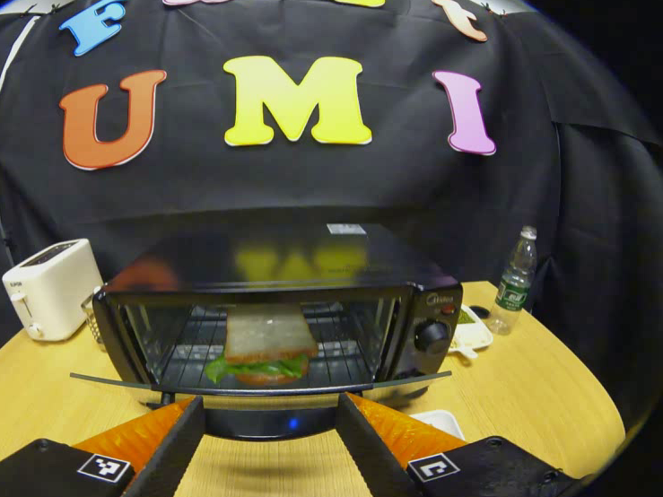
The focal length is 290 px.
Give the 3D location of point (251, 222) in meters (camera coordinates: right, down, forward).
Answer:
(-0.174, -0.069, 0.616)

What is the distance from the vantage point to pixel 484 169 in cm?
68.2

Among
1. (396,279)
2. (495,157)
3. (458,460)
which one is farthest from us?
(495,157)

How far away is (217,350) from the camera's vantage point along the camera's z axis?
0.310 m

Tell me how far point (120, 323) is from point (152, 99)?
2.034ft

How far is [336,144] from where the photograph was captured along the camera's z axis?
2.032 feet

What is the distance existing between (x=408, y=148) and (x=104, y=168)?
0.726 metres

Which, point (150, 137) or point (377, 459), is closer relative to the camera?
point (377, 459)

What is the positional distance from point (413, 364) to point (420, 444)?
0.601 ft

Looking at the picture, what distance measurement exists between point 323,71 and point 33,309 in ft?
2.715

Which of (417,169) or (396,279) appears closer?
(396,279)

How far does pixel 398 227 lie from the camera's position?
0.683m

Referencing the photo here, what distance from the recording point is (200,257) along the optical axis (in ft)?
0.868

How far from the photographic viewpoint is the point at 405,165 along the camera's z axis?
0.650 meters

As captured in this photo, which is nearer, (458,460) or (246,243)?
(458,460)

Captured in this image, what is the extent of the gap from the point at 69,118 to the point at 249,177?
0.546 m

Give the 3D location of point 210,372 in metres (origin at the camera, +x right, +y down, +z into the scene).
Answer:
(-0.127, 0.152, 0.261)

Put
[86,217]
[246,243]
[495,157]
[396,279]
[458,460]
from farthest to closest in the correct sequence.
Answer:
[495,157] > [86,217] > [246,243] > [396,279] > [458,460]

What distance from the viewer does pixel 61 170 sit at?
18.04 inches

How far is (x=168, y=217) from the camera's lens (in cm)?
57.0

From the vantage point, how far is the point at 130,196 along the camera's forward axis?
21.08 inches

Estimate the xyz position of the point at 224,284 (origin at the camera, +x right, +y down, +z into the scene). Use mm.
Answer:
(-81, 31, 205)

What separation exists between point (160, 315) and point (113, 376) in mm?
161
